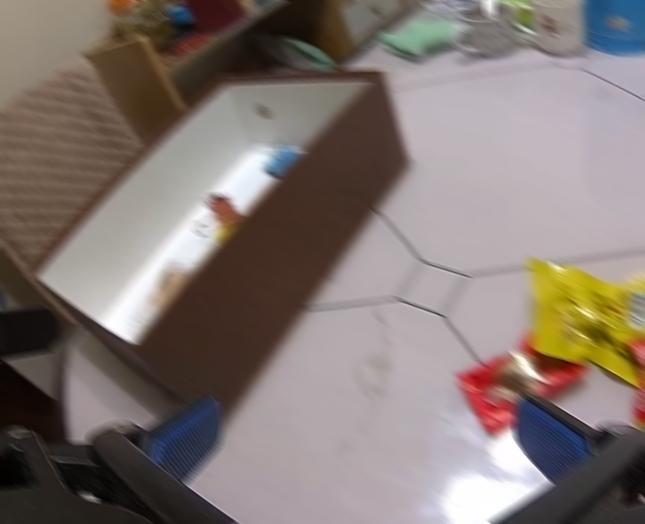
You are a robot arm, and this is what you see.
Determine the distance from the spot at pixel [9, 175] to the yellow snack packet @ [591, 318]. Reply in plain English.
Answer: They're about 108.1 cm apart.
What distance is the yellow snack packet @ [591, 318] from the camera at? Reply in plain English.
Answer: The depth is 29.3 cm.
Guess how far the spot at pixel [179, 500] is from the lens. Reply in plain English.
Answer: About 6.4 cm from the camera.
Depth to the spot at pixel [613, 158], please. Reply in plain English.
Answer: I'd estimate 42.5 cm.
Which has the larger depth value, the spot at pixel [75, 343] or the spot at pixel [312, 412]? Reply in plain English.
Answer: The spot at pixel [75, 343] is the farther one.
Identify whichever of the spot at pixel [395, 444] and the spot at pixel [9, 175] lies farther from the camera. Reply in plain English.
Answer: It's the spot at pixel [9, 175].
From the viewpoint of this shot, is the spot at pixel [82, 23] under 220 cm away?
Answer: Yes
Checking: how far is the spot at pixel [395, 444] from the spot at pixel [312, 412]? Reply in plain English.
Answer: It comes to 7.2 cm.
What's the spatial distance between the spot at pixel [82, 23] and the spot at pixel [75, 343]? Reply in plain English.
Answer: Roughly 101.8 cm.
